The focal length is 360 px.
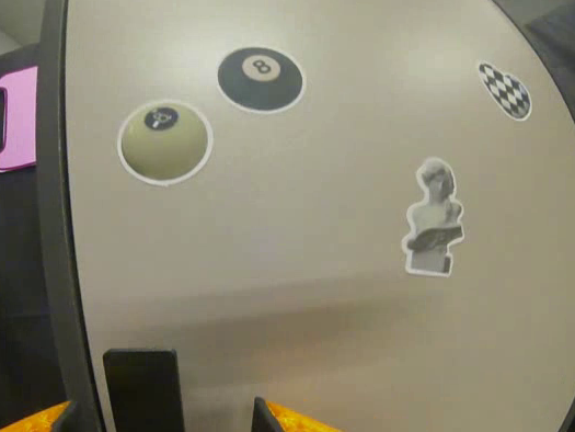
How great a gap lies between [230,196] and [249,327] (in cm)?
6.8

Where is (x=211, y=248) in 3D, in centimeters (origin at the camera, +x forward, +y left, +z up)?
(15.4, 3.4, -1.6)

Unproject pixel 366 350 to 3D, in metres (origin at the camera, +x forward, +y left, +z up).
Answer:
(0.161, -0.044, -0.072)

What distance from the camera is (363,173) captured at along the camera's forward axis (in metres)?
0.17

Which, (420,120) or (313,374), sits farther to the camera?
(420,120)

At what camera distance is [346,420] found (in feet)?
0.51

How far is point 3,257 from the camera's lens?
0.58 metres

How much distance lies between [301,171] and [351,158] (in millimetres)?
28

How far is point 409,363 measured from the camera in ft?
0.54

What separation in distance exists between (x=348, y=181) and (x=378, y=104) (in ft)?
0.18

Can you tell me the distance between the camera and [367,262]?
0.548 feet

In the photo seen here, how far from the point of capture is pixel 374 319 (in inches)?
6.45

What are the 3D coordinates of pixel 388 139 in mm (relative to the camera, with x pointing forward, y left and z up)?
(179, -56, 46)

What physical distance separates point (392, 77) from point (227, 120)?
0.10 meters

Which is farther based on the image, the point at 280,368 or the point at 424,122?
the point at 424,122

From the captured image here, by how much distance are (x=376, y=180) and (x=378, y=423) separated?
0.14 m

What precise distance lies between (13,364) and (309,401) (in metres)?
0.77

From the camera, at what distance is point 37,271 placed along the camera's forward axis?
61.6cm

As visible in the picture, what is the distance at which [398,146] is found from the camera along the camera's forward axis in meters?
0.18

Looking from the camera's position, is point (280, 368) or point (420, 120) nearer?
point (280, 368)

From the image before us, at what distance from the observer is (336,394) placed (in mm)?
155
